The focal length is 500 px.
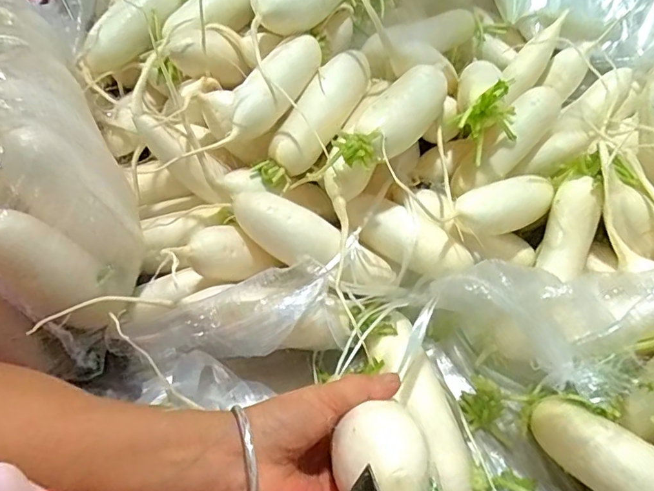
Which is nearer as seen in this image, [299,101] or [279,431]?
[279,431]

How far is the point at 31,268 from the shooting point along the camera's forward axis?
0.395m

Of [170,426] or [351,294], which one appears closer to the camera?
[170,426]

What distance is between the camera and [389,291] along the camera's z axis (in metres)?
0.517

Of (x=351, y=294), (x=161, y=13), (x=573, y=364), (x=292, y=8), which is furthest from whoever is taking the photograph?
(x=161, y=13)

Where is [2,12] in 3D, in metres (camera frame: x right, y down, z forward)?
(-0.358, -0.257, 0.547)

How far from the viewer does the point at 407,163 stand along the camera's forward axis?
591mm

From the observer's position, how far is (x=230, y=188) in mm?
508

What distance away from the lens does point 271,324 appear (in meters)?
0.461

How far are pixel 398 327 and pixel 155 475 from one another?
0.289 metres

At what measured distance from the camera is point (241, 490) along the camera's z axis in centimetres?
25.3

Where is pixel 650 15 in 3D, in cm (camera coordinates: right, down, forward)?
(47.5, -33.7, 72.9)

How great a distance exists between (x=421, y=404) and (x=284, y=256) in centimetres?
18.9

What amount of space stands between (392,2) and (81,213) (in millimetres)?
507

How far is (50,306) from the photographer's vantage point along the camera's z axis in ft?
1.367

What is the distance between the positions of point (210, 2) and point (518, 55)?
1.349 ft

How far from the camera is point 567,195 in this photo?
53.2cm

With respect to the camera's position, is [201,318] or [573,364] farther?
[201,318]

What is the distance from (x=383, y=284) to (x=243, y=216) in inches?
6.24

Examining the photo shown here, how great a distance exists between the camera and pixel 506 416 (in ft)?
1.589

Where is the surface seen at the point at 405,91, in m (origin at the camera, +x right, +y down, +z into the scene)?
(0.077, -0.152, 0.491)

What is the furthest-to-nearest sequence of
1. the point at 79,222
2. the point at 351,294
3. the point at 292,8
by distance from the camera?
the point at 292,8 → the point at 351,294 → the point at 79,222

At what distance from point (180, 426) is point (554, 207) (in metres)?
0.446
